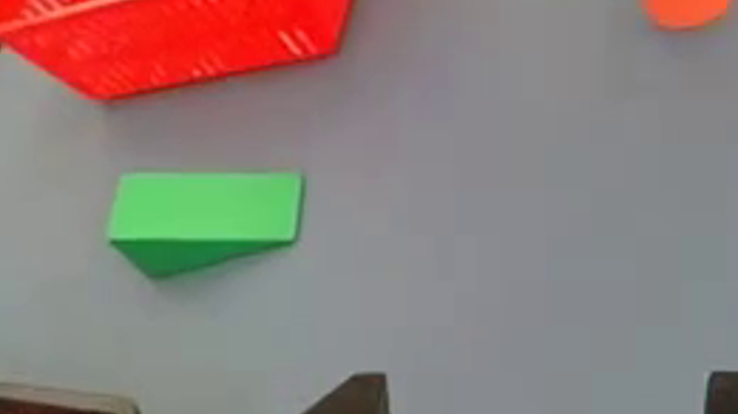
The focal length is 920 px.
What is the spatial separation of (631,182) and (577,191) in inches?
0.65

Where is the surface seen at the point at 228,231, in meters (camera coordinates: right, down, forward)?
(-0.046, 0.008, 0.315)

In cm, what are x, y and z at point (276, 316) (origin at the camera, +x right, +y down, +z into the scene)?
(-2.9, 3.5, 29.7)

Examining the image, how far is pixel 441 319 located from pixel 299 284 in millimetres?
55

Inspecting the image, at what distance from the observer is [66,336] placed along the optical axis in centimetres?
33.6

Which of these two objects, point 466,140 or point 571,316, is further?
point 466,140

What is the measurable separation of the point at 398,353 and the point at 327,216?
0.065 meters

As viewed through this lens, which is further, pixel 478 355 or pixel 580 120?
pixel 580 120

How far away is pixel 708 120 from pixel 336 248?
12.3 cm

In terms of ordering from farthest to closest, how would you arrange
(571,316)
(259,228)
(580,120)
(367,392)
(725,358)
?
(259,228)
(580,120)
(571,316)
(725,358)
(367,392)

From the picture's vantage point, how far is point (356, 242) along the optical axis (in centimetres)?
30.0

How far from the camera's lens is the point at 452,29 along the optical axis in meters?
0.343

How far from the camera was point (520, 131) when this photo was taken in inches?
11.66

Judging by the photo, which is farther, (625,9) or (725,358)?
(625,9)

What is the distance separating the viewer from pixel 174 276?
1.083ft

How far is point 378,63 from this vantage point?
0.351 meters

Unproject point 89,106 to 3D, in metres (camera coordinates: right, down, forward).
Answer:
(-0.124, -0.045, 0.426)

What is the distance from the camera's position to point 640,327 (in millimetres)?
234

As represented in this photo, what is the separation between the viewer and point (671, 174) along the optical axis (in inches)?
10.19

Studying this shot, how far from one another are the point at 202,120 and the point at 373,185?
3.92 inches

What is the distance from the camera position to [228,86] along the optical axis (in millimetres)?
386

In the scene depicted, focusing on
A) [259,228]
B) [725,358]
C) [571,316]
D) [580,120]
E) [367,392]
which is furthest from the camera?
[259,228]

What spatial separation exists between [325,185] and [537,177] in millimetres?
79
